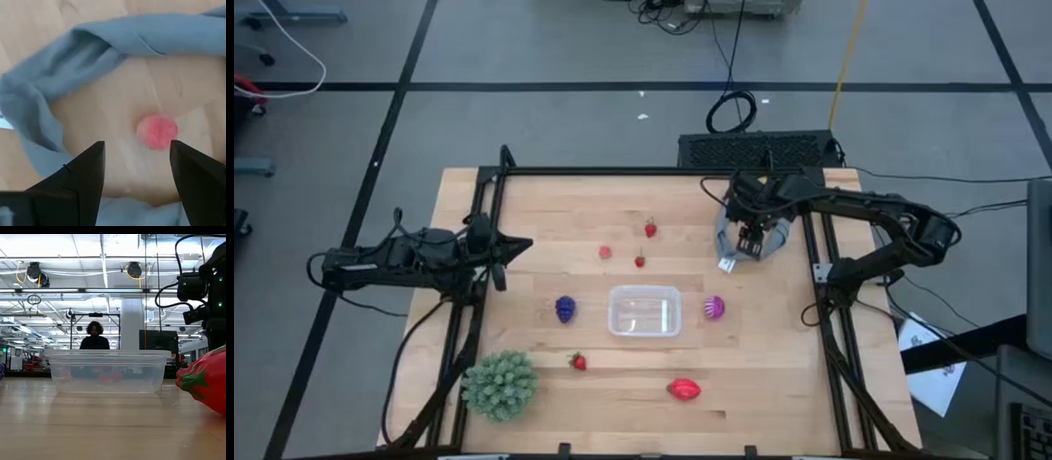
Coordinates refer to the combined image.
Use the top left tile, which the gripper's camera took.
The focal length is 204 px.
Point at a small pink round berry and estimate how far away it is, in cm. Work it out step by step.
Location: (157, 131)
Edge pixels: (147, 146), (167, 116)
Size in the image = sqrt((167 - 147)^2 + (146 - 116)^2) = 36 px
Real size: about 3.0 cm
Distance = focal length * real size / size in the image = 204 * 3.0 / 36 = 17.0 cm
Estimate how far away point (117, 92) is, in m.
0.164
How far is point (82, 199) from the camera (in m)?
0.064
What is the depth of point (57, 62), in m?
0.140
